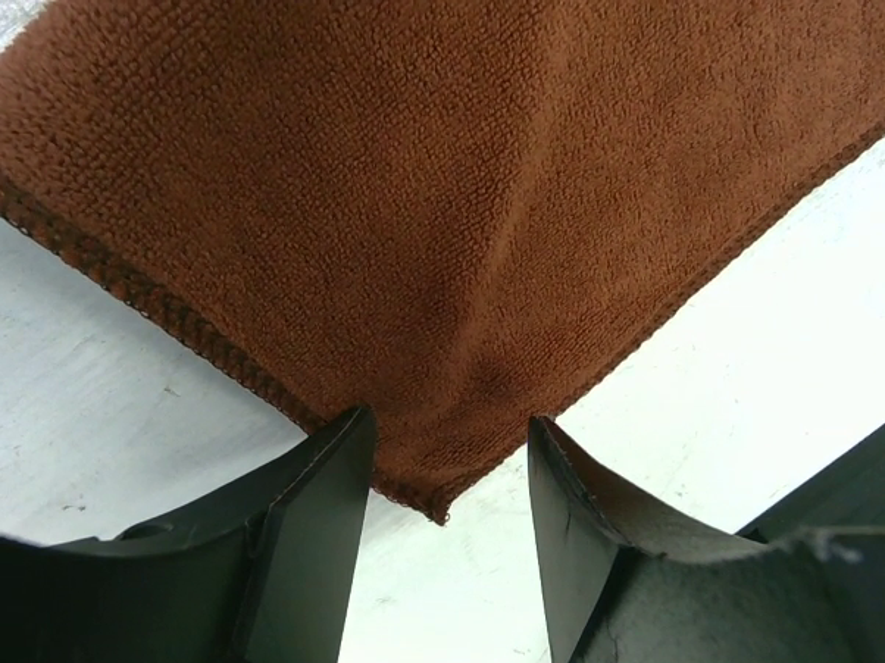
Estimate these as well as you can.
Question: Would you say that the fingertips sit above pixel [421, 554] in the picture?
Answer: Yes.

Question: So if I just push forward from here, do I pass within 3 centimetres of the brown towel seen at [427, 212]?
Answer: No

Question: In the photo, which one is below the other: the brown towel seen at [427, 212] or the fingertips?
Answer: In the photo, the fingertips are below the brown towel seen at [427, 212].

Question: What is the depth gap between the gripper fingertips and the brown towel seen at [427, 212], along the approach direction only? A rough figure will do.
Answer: It's 1 inch.

